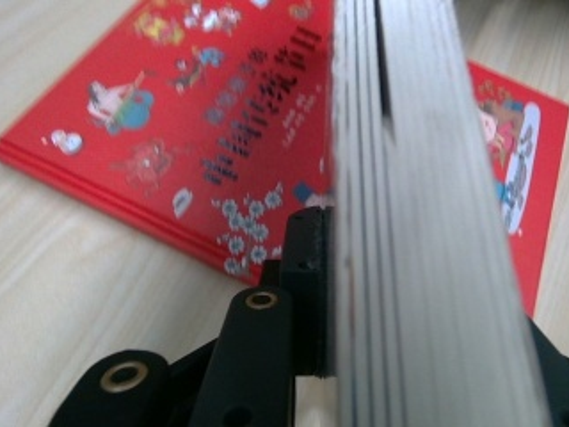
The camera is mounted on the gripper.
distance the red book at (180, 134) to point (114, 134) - 2.9 cm.
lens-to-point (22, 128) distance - 18.0 cm.
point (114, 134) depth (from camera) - 18.3 cm.
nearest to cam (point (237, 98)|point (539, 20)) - Point (237, 98).
